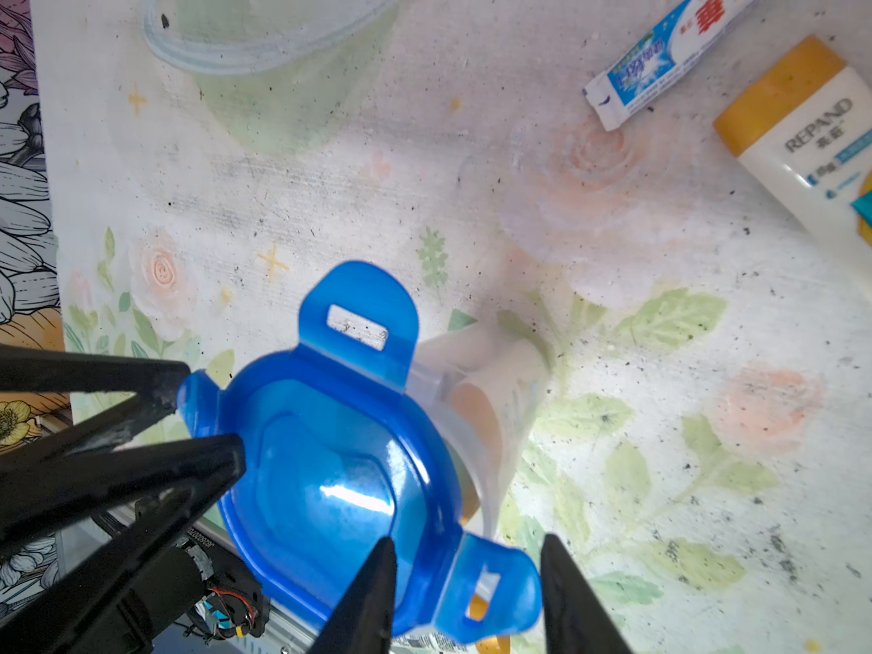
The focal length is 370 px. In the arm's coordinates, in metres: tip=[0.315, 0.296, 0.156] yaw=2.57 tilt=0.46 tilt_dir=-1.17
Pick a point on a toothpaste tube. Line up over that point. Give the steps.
Toothpaste tube: at (659, 62)
Where the gripper would land: (470, 543)
Offset right in the picture: about 0.040 m
Offset up in the picture: about 0.154 m
Picture right, in the arm's axes = (cos(yaw), sin(yaw)) = (cos(2.57), sin(2.57)) = (-0.841, 0.541)
Picture up, in the arm's axes = (-sin(yaw), cos(yaw)) = (-0.541, -0.841)
Move = offset right * picture right + offset up * picture up = 0.040 * (-0.841, 0.541) + 0.154 * (-0.541, -0.841) = (-0.117, -0.108) m
Goal = tip + move = (0.315, 0.296) + (-0.117, -0.108) = (0.198, 0.188) m
Length of the move = sqrt((-0.117)^2 + (-0.108)^2) = 0.159 m
Lined up before moving (within 0.02 m)? 0.159 >= 0.02, so no
